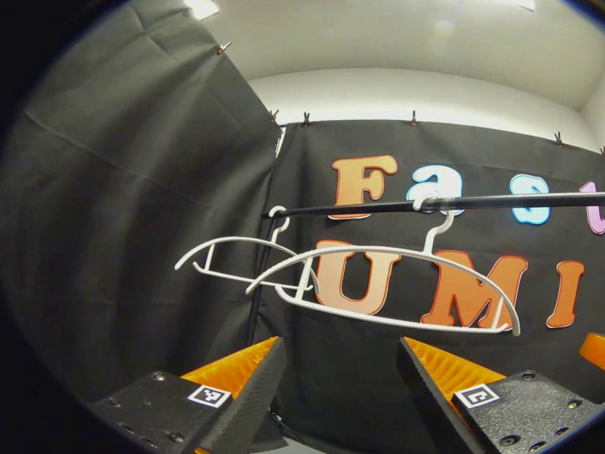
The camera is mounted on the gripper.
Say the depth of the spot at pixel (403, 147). Looks like 0.862 metres.
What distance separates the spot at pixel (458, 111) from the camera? Around 1.264 metres.
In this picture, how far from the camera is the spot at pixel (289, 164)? 1.078 metres or so.
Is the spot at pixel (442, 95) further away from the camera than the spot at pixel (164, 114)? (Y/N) Y
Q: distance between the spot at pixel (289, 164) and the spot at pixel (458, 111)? My estimate is 1.346 metres.
